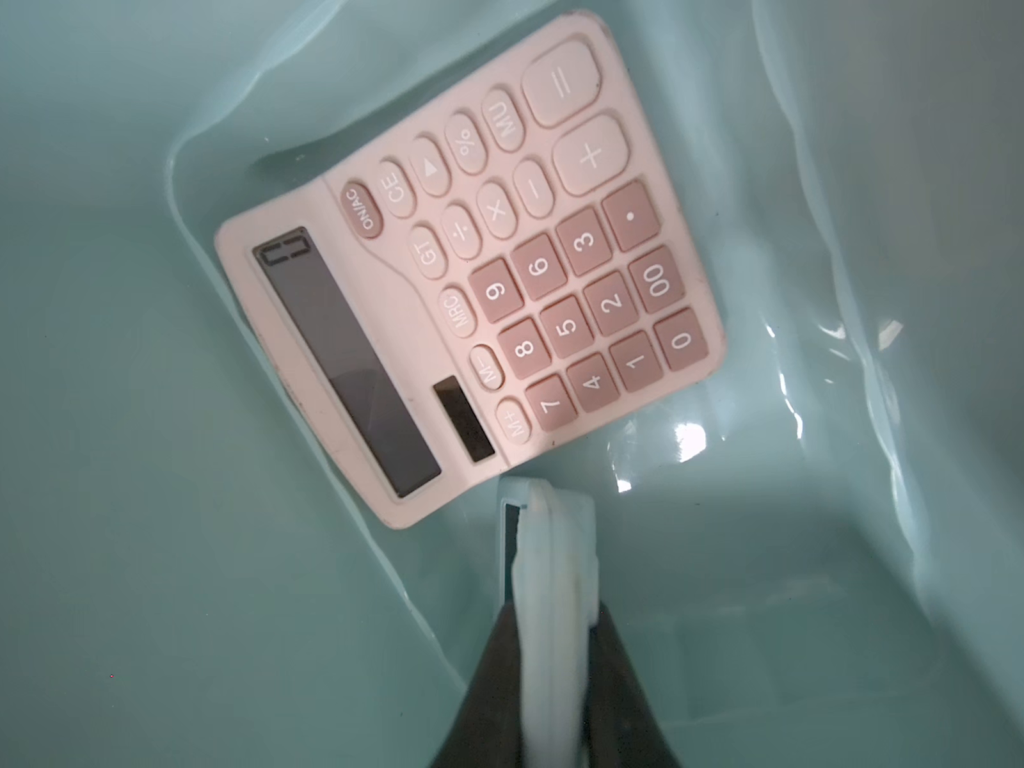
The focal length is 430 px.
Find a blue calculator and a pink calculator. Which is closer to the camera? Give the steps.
Blue calculator: pixel (553, 546), depth ≈ 7.8 cm
Pink calculator: pixel (472, 280), depth ≈ 14.4 cm
Compare the depths: 7.8 < 14.4
Closer: blue calculator
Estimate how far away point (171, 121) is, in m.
0.125
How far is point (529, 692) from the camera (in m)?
0.067
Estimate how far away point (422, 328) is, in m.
0.150
